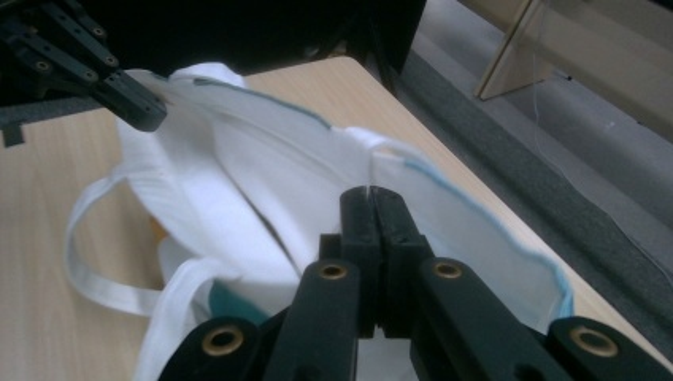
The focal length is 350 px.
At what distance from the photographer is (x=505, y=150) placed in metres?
1.54

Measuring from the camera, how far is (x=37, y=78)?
20.2 cm

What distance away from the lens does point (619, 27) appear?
1.16 metres

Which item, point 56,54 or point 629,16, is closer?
point 56,54

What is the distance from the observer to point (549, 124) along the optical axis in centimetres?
170.4

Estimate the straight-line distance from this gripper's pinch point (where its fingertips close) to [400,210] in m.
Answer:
0.02

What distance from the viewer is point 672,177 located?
1.57 m

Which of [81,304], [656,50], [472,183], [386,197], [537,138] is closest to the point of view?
[386,197]

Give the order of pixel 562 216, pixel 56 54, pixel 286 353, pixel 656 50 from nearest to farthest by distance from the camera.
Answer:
1. pixel 286 353
2. pixel 56 54
3. pixel 656 50
4. pixel 562 216

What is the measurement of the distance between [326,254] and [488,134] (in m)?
1.68

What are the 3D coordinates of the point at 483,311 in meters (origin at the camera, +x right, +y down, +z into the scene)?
(0.025, 0.020, 0.057)

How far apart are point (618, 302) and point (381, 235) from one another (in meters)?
1.46

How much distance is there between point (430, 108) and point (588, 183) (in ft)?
2.46

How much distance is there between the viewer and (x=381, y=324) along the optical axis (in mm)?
79

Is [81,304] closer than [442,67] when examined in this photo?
Yes

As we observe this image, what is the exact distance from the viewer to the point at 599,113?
5.943 feet

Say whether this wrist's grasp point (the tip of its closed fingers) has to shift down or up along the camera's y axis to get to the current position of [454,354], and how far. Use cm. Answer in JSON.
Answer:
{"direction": "down", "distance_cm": 1.9}

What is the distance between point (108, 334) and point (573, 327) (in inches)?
15.12

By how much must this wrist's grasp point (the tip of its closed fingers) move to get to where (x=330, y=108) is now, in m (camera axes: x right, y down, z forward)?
(-0.017, -0.139, 0.450)

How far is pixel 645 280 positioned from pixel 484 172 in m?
0.65

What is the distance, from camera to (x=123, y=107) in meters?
0.23

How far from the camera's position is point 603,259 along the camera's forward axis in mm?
1244

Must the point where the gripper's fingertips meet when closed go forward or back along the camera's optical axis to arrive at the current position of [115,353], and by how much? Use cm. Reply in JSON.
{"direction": "forward", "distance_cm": 20.1}

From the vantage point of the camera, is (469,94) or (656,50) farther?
(469,94)

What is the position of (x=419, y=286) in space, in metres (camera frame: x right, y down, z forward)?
(0.016, 0.019, 0.068)

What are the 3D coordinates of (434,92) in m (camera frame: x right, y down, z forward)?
(0.492, -0.488, 1.726)

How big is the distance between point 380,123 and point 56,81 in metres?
0.43
